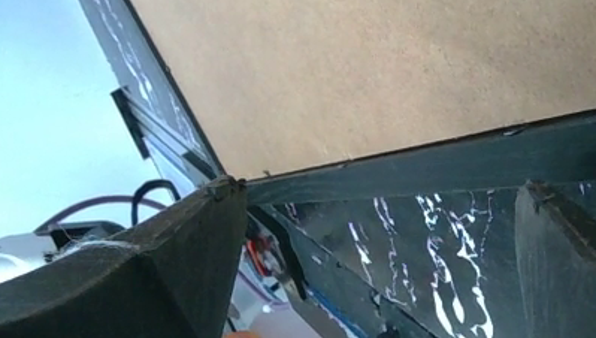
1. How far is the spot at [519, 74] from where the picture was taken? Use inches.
Roughly 5.9 inches from the viewpoint.
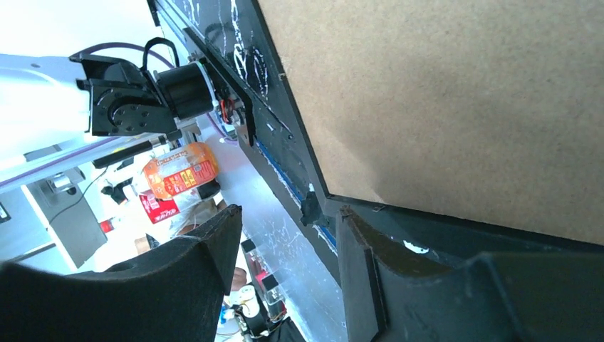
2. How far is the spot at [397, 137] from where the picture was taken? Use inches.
Roughly 5.0 inches from the viewpoint.
